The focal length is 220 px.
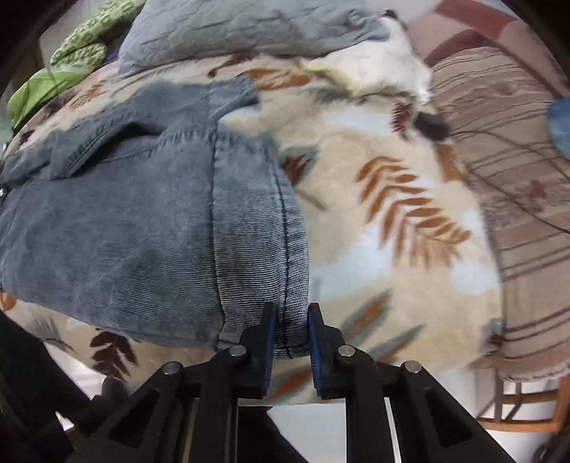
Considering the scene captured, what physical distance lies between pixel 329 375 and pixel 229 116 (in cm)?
24.4

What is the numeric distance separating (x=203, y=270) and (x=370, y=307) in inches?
5.06

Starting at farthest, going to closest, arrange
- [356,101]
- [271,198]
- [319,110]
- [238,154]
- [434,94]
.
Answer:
1. [434,94]
2. [356,101]
3. [319,110]
4. [238,154]
5. [271,198]

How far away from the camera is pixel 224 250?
0.122 metres

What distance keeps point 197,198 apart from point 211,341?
0.305 ft

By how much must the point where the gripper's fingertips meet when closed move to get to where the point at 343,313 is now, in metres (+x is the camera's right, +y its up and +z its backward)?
(0.041, -0.011, -0.032)

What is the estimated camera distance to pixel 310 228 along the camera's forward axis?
181mm

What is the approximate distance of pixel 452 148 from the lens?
29.2 centimetres

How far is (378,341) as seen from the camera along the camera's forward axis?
15.4cm

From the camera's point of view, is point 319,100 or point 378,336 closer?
point 378,336

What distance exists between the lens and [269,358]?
0.076 m

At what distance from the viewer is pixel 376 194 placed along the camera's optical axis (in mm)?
207

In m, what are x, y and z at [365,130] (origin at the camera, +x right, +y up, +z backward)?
(0.102, 0.161, -0.248)

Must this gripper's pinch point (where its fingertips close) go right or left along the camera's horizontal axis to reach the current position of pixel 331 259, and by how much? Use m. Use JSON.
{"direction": "right", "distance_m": 0.034}

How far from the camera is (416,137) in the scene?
0.889ft

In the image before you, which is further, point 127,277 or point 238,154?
point 238,154

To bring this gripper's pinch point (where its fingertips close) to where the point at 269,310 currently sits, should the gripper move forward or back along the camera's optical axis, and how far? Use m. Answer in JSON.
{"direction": "back", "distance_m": 0.026}

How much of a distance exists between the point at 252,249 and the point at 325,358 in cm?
7.1

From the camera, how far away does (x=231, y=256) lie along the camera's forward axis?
0.395 ft

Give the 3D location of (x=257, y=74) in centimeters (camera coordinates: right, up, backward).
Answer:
(-5.9, 32.9, -30.7)

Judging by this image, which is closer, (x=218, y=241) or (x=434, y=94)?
(x=218, y=241)

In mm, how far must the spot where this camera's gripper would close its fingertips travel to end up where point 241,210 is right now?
68

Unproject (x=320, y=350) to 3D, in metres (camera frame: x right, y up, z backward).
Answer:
(0.012, -0.039, -0.079)

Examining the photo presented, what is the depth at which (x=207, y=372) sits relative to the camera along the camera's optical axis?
0.203ft

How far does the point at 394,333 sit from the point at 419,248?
0.291 feet

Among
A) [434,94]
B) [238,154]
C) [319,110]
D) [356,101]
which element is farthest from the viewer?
[434,94]

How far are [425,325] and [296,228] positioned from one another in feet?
0.487
